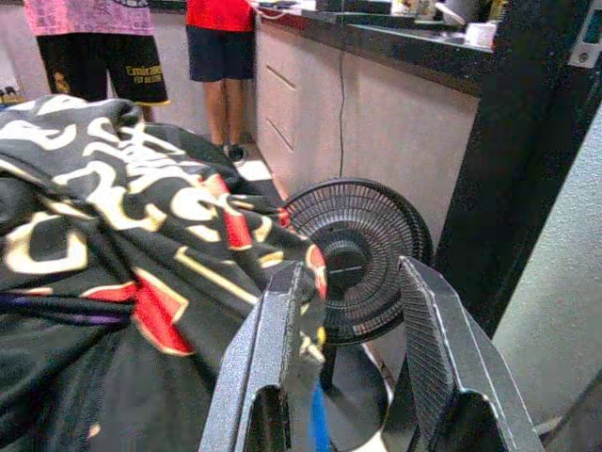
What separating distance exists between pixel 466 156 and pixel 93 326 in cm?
50.1

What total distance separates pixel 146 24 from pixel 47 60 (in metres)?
0.309

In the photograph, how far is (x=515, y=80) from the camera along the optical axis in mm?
438

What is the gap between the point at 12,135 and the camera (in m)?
0.205

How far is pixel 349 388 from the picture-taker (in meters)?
0.985

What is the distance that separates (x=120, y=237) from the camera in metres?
0.178

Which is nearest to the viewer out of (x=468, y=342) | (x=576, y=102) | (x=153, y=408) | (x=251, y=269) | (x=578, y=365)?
(x=468, y=342)

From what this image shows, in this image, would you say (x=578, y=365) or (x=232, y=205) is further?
(x=578, y=365)

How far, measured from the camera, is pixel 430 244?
70.9cm

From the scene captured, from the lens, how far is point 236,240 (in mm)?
201

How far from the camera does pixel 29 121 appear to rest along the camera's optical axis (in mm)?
231

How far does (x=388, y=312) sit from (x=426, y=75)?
1.461ft

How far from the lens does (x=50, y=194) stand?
0.184 meters

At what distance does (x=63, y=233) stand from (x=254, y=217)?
10.1 cm

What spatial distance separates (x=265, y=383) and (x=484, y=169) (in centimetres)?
51.1

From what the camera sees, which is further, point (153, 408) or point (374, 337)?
point (374, 337)

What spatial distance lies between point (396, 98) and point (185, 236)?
0.725m

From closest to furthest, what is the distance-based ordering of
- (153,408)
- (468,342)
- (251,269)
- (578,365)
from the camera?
(468,342) → (153,408) → (251,269) → (578,365)

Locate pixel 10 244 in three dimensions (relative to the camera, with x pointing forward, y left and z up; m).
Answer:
(0.168, 0.130, -0.008)

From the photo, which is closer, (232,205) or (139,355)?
(139,355)

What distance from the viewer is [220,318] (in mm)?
170

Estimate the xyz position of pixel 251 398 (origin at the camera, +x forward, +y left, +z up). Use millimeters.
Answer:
(67, 10, -30)

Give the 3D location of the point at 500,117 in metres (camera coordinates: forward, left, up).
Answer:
(0.467, -0.235, 0.132)
